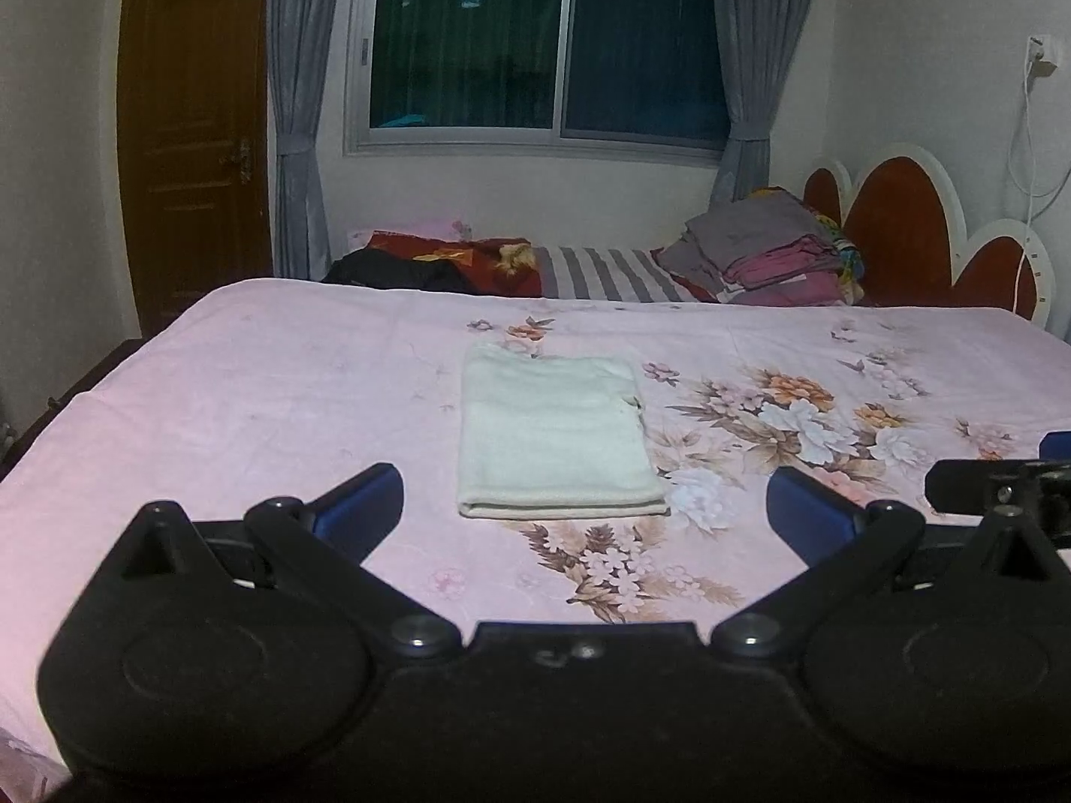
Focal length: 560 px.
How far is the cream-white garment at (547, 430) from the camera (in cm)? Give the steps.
Actual span ≈ 17.6 cm
Edge pixels: (460, 427), (644, 435)
Span in the image = sqrt((644 - 460)^2 + (435 - 427)^2) = 184 px
Distance = focal length * actual span / span in the image = 560 * 17.6 / 184 = 53.6 cm
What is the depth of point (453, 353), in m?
0.72
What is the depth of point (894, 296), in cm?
175.6
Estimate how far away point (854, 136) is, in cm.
206.5
